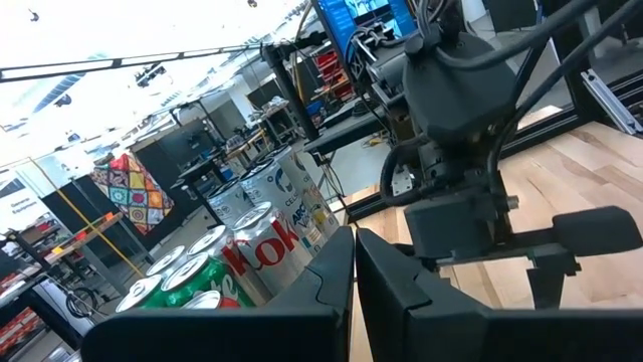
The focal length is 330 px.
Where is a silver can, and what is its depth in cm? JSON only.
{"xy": [266, 239], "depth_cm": 35.1}
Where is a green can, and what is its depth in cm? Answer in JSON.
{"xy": [204, 275], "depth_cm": 31.3}
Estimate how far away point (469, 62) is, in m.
0.197
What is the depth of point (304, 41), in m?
1.220
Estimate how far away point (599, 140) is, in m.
0.600
